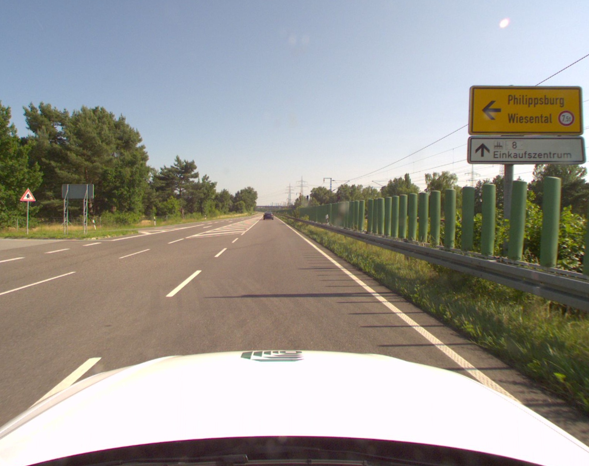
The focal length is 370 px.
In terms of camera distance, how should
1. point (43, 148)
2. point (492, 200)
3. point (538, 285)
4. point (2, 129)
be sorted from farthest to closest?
point (43, 148)
point (2, 129)
point (492, 200)
point (538, 285)

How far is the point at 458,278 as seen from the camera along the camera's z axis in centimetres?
732

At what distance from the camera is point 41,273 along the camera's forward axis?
943 centimetres

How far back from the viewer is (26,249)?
15907 mm

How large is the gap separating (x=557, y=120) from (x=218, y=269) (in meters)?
7.99

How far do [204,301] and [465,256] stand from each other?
4477 millimetres

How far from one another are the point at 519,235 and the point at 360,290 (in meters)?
2.79

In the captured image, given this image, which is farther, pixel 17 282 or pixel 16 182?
pixel 16 182

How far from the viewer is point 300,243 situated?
58.8ft

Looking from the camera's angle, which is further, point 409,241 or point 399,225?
point 399,225

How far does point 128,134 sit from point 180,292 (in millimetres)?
50418

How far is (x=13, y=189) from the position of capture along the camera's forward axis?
97.3 feet

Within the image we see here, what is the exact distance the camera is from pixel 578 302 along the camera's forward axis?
4302 mm

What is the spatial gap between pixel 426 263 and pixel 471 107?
3.24 m

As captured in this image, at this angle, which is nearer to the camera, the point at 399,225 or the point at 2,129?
the point at 399,225

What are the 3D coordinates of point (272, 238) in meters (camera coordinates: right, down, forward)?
(-1.38, 0.28, 21.54)

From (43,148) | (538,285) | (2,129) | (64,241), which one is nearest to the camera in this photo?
(538,285)

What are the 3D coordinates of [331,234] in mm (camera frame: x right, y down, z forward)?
(1957, 33, 21171)

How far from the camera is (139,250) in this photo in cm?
1524

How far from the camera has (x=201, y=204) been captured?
77.8 metres

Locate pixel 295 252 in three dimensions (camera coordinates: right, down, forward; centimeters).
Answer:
(-2, 69, 1403)

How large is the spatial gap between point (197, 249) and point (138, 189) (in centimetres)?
2941

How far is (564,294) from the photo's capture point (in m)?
4.54
